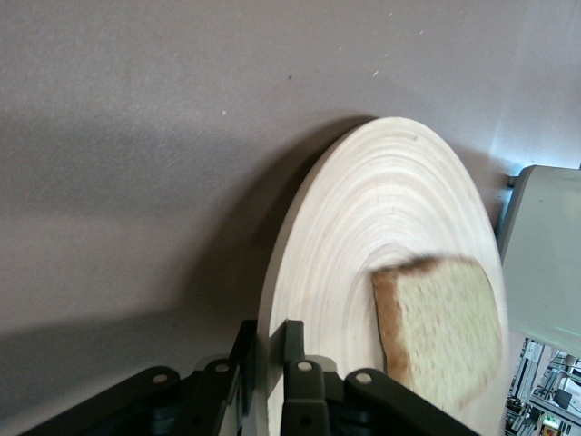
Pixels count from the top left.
Query: the depth at the surface at [522, 250]? Report lengths in inches.
Result: 19.2 in
Query: the depth at the slice @ [442, 328]? Report lengths in inches.
Result: 11.0 in
Query: the depth at the surface at [452, 333]? Report lengths in inches.
Result: 11.3 in
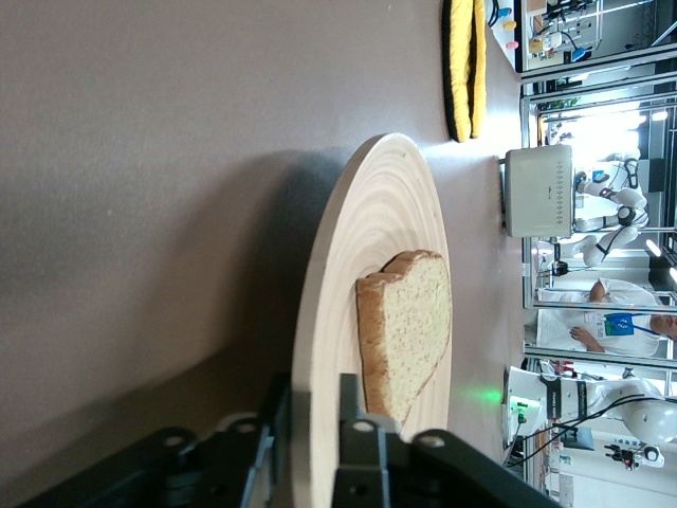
Query: the depth at the plate @ [370, 212]? Report lengths in inches.
Result: 10.0 in
Query: the depth at the toast @ [407, 328]? Report lengths in inches.
Result: 11.5 in
Query: the depth at the surface at [33, 222]? Report lengths in inches.
Result: 4.7 in
